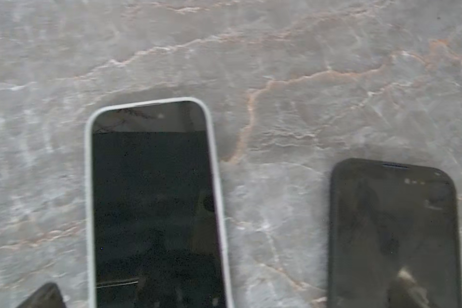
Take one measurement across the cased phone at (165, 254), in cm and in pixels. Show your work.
Actual span ≈ 7.4 cm
Edges: (89, 263), (225, 248)
Span in the image = √((225 − 89)² + (263 − 248)²) = 137 px
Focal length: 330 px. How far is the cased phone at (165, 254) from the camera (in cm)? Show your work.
Depth = focal length × actual span ÷ span in the image = 330 × 7.4 ÷ 137 = 17.8 cm
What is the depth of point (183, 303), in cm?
17.5
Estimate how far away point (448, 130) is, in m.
0.218
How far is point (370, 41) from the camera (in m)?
0.233
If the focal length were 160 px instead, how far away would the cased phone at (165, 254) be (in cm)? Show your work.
Depth = focal length × actual span ÷ span in the image = 160 × 7.4 ÷ 137 = 8.6 cm
